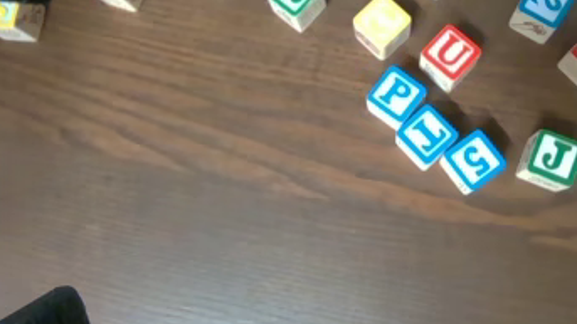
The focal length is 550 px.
<question>For a viewer looking at a mirror reflection of this photo, which item sits on the right-hand side, the yellow block at <382, 20> or the green cube at <550, 160>?</question>
<answer>The yellow block</answer>
<question>Which is horizontally closer to the right edge of the image, the yellow block at <382, 20> or the green cube at <550, 160>?</question>
<answer>The green cube</answer>
